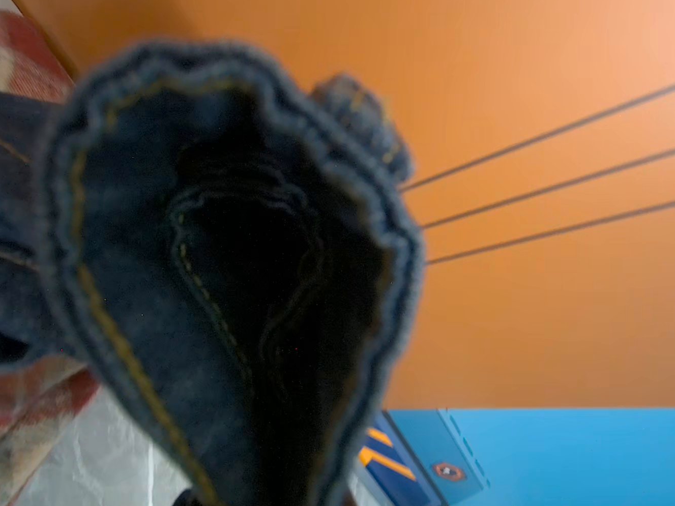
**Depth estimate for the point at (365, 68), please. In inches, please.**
~9.6 in

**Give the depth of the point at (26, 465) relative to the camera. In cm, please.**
~17.2 cm

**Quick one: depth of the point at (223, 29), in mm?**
~241 mm

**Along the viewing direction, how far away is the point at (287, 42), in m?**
~0.240 m

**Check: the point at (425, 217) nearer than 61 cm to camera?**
yes

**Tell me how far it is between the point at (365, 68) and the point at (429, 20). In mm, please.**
~46 mm

